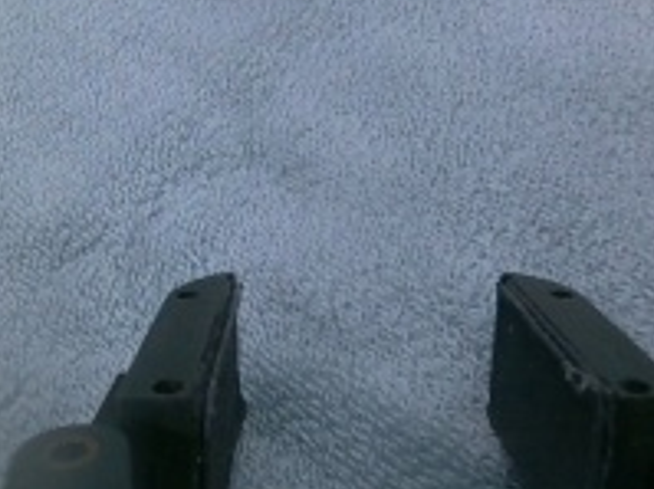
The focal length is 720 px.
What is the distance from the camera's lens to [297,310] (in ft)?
0.343

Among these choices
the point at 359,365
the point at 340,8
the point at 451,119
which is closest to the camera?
the point at 359,365

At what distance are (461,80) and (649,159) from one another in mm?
43

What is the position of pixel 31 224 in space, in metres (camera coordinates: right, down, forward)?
(-0.056, -0.004, 0.133)

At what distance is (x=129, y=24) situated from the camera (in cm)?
17.3

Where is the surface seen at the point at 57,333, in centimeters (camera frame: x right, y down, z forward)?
(-4.3, 1.4, 11.2)

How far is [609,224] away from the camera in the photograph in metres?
0.108

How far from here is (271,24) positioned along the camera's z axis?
0.543 ft

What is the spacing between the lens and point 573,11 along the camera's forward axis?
158mm

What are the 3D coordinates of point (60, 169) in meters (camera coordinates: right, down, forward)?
(-0.054, -0.015, 0.144)

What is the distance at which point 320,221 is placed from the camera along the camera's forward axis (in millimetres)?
118

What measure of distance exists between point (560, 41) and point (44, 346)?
0.119 metres

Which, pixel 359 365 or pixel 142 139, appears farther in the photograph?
pixel 142 139

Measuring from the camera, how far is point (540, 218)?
11.1cm

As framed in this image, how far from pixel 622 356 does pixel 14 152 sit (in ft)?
0.421

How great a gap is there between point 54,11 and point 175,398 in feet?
0.477

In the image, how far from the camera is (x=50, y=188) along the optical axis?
140 mm

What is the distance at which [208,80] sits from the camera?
158 mm

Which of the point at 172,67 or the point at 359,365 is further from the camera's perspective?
the point at 172,67

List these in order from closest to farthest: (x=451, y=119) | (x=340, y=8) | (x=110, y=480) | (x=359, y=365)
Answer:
(x=110, y=480)
(x=359, y=365)
(x=451, y=119)
(x=340, y=8)

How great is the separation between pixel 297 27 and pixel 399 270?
0.261 feet

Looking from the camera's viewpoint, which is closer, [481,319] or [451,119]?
[481,319]

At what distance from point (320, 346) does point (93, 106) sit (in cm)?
9.0
